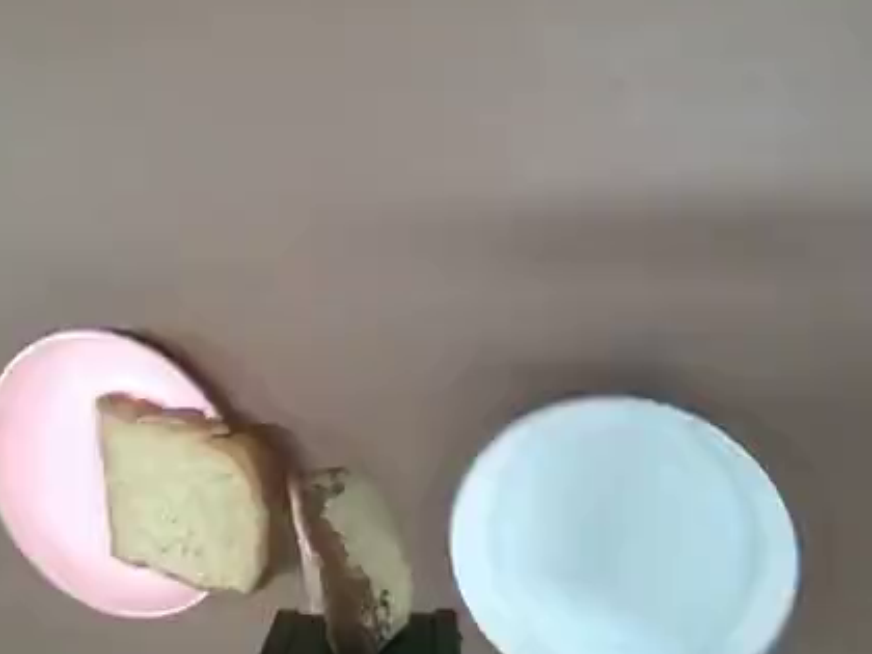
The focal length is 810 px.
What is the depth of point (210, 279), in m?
0.491
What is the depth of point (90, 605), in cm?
55.8
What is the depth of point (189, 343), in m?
0.508
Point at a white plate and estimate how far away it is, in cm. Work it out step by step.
Pixel: (625, 553)
Edge pixels: (449, 553), (800, 553)
Span in pixels = 800 − 449 = 351 px
True span ≈ 18.7 cm
Depth = focal length × true span ÷ span in pixels = 810 × 18.7 ÷ 351 = 43.2 cm
